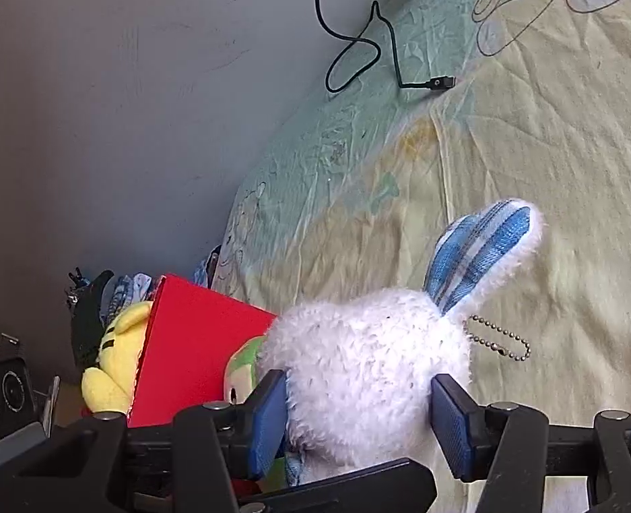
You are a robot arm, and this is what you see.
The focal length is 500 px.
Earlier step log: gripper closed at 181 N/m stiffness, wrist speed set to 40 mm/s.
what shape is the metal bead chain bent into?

It's bent into a narrow, elongated loop.

Give the depth of pixel <310, 104> relative to the camera. Answer in cm. Number only.

71.4

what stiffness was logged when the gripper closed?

181 N/m

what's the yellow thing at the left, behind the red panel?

It looks like a yellow plush toy.

Depth to the white bunny at <366, 363>, please. Answer in cm. Number only.

13.4

Please verify whether the lens is less than 100 centimetres from the grey wall at <57, 25>.

yes

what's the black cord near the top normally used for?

It's normally used to charge a device or transfer data.

